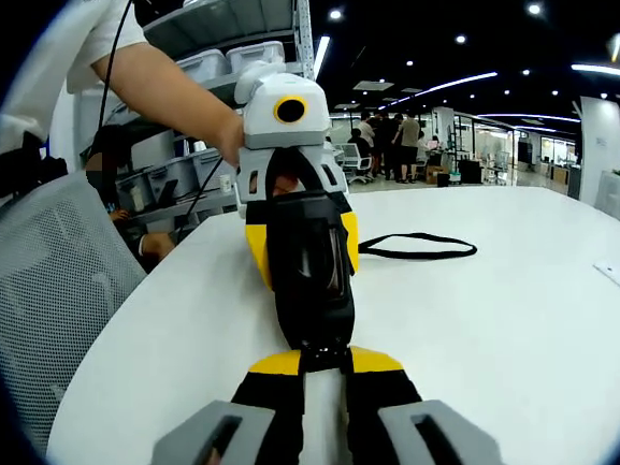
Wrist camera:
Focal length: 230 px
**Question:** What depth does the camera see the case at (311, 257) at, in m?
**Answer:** It's 0.111 meters away.

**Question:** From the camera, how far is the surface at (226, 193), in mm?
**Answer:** It's 995 millimeters away.

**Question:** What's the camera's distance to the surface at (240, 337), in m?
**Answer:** Maybe 0.142 meters.

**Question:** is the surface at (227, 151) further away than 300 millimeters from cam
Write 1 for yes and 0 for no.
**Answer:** 0

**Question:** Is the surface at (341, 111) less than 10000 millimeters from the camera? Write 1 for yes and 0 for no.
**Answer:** 1

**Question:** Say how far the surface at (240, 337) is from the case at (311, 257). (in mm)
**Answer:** I'd say 85 millimeters.

